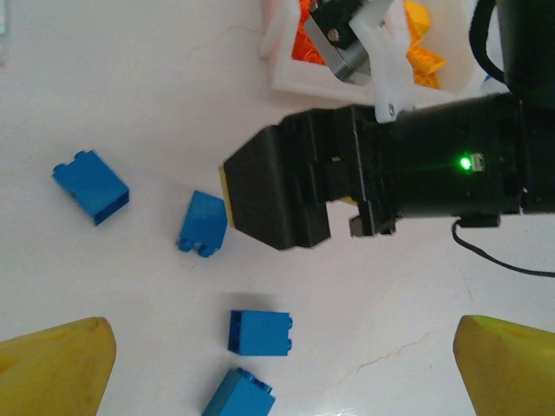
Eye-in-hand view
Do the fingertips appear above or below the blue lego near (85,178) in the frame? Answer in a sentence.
The fingertips appear below the blue lego near (85,178) in the frame.
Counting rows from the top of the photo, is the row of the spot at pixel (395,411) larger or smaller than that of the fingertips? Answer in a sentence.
The row number is larger for the spot at pixel (395,411).
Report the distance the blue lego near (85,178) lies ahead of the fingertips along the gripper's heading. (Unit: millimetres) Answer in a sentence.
For the fingertips to be even with the blue lego near (85,178), the arm must advance 147 millimetres.
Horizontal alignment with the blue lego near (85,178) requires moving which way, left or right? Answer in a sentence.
To line up with the blue lego near (85,178), the gripper must shift left.
